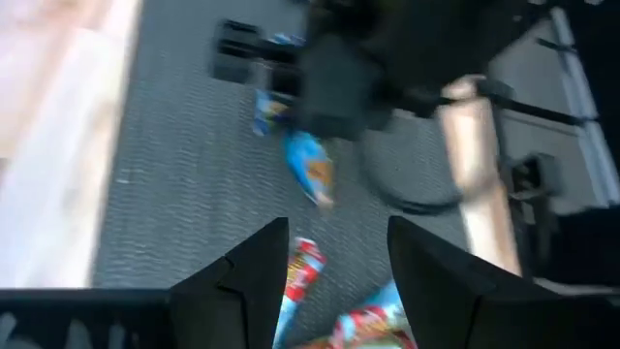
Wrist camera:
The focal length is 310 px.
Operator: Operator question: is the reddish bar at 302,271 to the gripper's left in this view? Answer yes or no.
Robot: yes
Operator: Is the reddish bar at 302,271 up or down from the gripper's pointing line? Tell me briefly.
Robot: The gripper should go down.
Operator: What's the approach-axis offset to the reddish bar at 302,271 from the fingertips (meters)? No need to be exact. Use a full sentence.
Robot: The approach depth from the fingertips to the reddish bar at 302,271 is about 0.12 m.
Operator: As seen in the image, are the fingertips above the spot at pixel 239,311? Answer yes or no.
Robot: Yes.
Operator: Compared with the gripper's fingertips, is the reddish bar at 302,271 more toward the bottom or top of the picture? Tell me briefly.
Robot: The reddish bar at 302,271 is nearer the bottom of the picture than the gripper's fingertips.
